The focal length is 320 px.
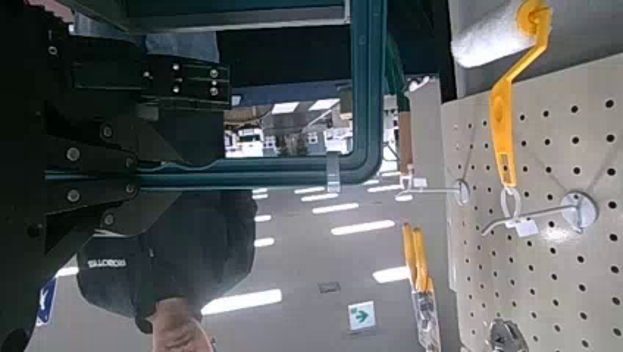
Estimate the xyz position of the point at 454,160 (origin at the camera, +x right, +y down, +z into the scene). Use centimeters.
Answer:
(21.2, -2.9, 47.7)

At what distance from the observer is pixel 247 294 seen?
3508mm

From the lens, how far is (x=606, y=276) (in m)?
0.286

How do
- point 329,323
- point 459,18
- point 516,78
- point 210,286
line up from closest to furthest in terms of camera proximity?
point 516,78, point 459,18, point 210,286, point 329,323

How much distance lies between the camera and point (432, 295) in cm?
45.0

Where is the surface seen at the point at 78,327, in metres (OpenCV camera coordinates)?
(-2.293, 1.453, 3.087)

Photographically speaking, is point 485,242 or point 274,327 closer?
point 485,242

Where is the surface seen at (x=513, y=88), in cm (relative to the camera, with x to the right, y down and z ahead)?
(22.7, -10.4, 35.9)

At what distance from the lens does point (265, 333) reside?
3.181 m

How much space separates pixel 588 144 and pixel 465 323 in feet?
1.127

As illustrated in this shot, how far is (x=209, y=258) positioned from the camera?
41.89 inches

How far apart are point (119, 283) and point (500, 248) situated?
3.633 ft

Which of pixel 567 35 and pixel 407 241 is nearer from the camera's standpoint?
pixel 567 35

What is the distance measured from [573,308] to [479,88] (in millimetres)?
302

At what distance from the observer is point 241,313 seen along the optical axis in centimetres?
336.0

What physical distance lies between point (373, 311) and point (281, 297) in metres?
0.988

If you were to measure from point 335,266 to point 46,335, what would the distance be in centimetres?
291.9

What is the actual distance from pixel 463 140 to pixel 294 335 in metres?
3.155

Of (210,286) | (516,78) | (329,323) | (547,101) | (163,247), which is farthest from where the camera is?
(329,323)

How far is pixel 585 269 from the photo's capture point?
11.90 inches

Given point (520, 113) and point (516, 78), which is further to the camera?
point (516, 78)

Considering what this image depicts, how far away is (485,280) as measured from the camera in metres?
0.445

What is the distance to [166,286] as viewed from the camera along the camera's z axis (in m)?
1.032
